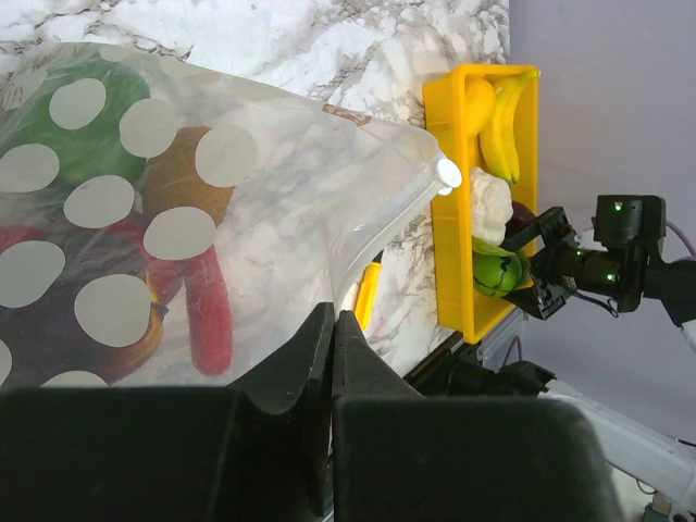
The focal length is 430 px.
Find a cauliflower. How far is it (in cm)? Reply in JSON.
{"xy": [492, 198], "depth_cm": 55.7}
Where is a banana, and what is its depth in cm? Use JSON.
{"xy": [498, 149], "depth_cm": 64.7}
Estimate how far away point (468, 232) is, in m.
0.555
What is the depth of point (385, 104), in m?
0.496
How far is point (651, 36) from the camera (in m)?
0.615
